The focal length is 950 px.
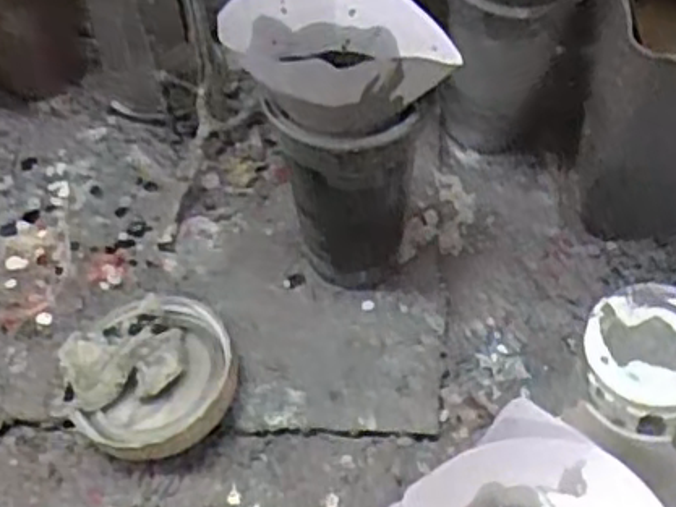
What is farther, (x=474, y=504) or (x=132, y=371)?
(x=132, y=371)

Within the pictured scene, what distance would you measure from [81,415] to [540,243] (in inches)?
11.94

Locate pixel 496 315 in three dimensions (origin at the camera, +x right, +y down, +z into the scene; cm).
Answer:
(10.3, 4.0, 61.1)

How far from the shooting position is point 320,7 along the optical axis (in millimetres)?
524

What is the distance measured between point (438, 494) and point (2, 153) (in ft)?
1.40

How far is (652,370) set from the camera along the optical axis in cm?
41.5

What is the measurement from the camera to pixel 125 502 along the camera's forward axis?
1.814ft

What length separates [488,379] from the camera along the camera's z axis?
1.925 feet

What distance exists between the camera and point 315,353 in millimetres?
589

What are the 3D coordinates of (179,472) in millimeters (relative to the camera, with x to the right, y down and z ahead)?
(-93, 128, 561)

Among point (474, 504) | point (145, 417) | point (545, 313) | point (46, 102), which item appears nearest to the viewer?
point (474, 504)

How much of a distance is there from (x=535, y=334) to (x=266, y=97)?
24.4 centimetres

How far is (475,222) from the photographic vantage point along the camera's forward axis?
0.65 m

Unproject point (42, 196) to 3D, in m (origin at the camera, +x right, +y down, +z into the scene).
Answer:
(-0.201, -0.039, 0.655)

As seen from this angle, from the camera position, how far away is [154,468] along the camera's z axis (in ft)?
1.84

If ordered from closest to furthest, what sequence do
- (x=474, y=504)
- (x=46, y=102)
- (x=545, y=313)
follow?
1. (x=474, y=504)
2. (x=545, y=313)
3. (x=46, y=102)

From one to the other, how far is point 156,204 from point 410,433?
231mm

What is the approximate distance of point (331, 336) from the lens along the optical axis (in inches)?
23.39

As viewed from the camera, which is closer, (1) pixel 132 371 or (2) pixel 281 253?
(1) pixel 132 371

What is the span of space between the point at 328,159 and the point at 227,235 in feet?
0.52

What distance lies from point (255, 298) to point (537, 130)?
0.23 m

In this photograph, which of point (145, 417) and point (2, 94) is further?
point (2, 94)

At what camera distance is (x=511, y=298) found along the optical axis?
61.3 cm
